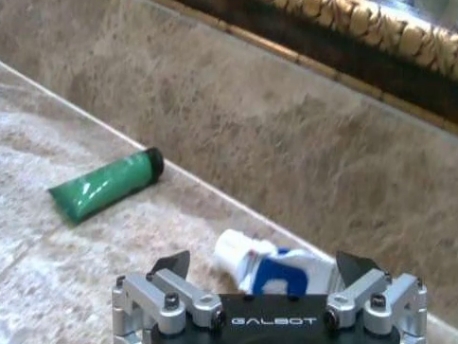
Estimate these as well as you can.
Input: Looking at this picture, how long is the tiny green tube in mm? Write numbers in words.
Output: ninety-seven millimetres
